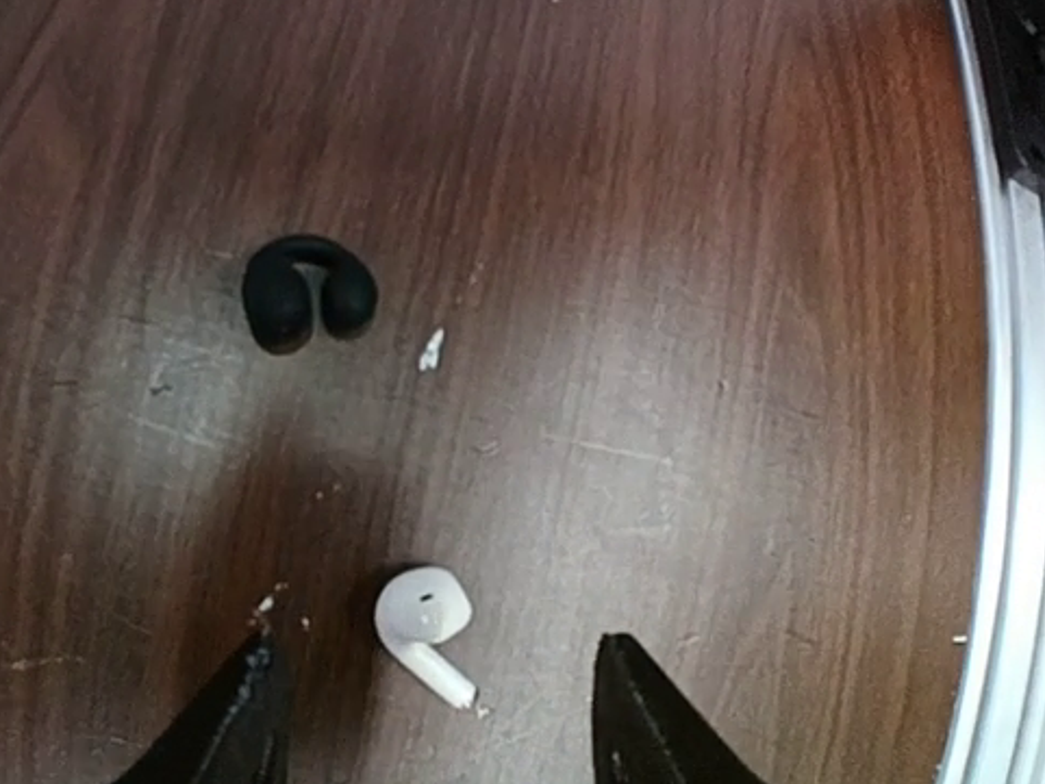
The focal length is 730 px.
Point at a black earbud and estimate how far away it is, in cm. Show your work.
Location: (277, 302)
Edges: (243, 305), (370, 275)
Apparent span = √((370 - 243)² + (305 - 275)²) = 130 px
Physical span ≈ 2.5 cm
Distance from the camera = focal length · physical span / apparent span = 730 · 2.5 / 130 = 14.0 cm
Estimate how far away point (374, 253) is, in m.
0.15
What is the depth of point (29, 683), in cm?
11.6
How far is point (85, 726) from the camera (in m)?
0.12
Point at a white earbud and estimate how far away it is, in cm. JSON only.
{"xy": [422, 607], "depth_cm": 12.9}
